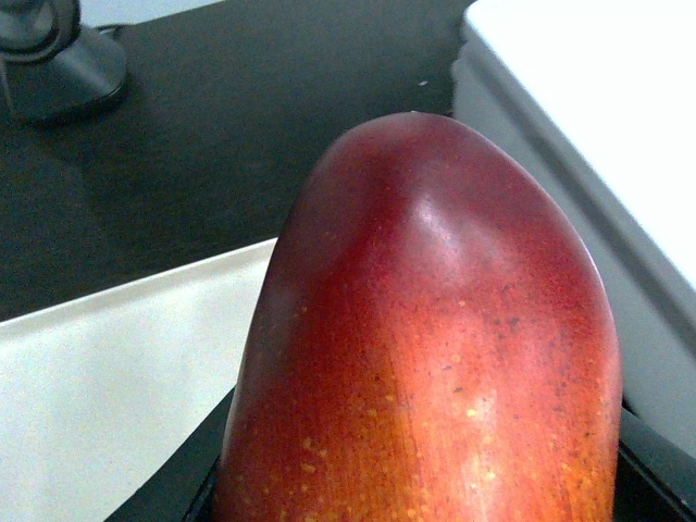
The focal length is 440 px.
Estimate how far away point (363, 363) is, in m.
0.059
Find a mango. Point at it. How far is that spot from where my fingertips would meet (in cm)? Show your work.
Where the fingertips would meet: at (396, 369), depth ≈ 10.0 cm
Mango: at (435, 348), depth ≈ 5.8 cm
Forward = object depth − fingertip depth = 5.8 − 10.0 = -4.2 cm
Right of the fingertips ≈ 0.2 cm
Down from the fingertips ≈ -1.2 cm
Distance = √(forward² + right² + down²) = √((-4.2)² + 0.2² + (-1.2)²) = 4.4 cm
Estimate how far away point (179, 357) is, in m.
0.238
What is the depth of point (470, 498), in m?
0.055
